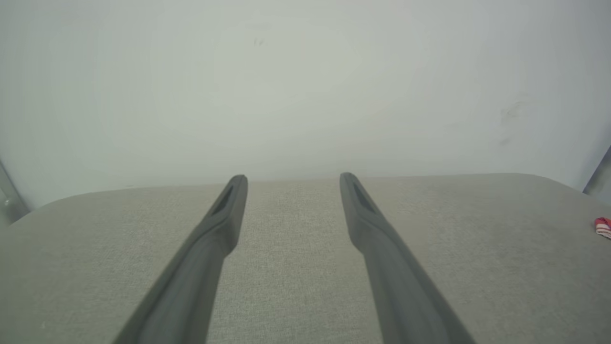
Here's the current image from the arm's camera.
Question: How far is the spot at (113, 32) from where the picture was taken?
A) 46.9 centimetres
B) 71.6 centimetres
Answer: A

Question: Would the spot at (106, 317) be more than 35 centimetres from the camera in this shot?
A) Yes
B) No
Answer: B

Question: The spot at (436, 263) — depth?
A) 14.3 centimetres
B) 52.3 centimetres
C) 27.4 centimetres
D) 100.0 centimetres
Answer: C

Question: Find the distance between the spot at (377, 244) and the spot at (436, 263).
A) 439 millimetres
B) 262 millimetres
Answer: B

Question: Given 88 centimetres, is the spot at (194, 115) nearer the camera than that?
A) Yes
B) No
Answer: A

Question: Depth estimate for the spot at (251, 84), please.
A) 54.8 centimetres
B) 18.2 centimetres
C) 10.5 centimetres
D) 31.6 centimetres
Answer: A

